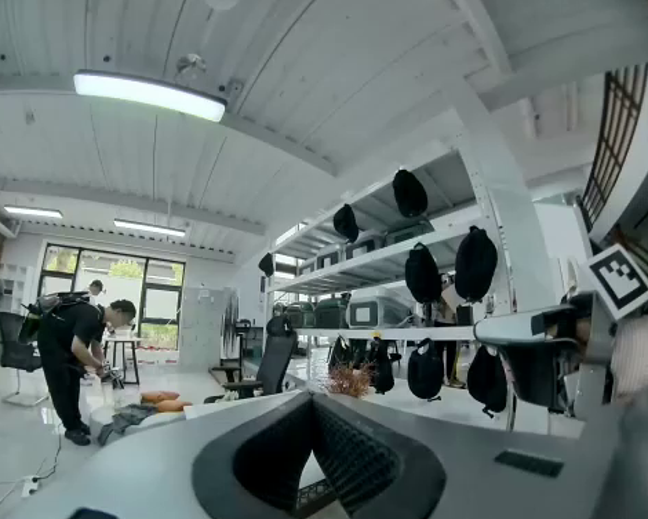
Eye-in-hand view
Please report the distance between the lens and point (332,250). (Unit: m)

1.650 m

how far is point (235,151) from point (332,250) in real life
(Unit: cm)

169.4 cm

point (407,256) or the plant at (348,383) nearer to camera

the plant at (348,383)

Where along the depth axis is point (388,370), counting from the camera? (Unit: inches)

34.6 in

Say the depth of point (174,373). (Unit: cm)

312.0 cm

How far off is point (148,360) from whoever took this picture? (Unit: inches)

117.9 in

